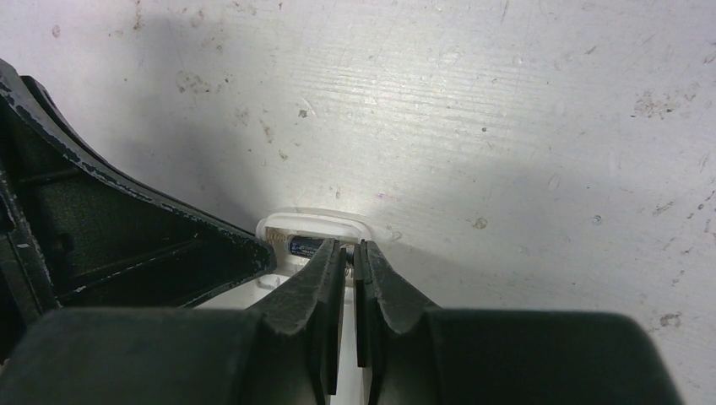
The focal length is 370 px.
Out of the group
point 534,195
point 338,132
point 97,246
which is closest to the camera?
point 97,246

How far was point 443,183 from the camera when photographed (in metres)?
0.158

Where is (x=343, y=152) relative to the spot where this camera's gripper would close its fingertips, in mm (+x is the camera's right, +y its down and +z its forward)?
(-3, -41, 20)

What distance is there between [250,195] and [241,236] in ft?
0.107

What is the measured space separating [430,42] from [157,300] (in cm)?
15.2

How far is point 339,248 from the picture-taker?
16.1cm

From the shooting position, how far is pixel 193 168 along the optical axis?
0.195m

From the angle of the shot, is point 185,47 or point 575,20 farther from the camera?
point 185,47

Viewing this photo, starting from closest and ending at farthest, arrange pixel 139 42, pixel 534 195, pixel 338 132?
pixel 534 195, pixel 338 132, pixel 139 42

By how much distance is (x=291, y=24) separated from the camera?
0.560ft

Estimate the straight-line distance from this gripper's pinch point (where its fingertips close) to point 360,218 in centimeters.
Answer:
2.4

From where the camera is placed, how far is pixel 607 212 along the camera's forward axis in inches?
5.54

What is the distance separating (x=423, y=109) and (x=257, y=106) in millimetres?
81

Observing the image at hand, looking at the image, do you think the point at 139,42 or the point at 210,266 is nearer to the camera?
the point at 210,266

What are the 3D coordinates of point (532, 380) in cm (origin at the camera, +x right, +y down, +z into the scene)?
(1.5, 1.5, 3.0)

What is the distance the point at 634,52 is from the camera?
0.133 metres

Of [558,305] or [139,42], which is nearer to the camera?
[558,305]

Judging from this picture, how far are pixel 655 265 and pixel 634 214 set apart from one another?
21 millimetres

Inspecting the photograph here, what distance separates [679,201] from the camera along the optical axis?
0.134m

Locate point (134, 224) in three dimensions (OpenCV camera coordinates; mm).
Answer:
(-81, 8, 134)

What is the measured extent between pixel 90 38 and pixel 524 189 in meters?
0.244

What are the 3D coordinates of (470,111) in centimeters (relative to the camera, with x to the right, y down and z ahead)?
(4.8, -3.7, 15.2)

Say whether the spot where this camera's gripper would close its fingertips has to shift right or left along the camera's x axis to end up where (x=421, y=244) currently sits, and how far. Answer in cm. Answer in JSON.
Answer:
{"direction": "right", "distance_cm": 3.3}

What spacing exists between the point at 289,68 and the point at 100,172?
0.300 feet

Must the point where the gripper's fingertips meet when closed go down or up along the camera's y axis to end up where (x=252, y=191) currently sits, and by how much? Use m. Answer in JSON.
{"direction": "up", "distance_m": 0.023}

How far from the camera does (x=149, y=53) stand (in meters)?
0.196

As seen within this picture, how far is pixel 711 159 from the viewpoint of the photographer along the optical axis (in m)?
0.129
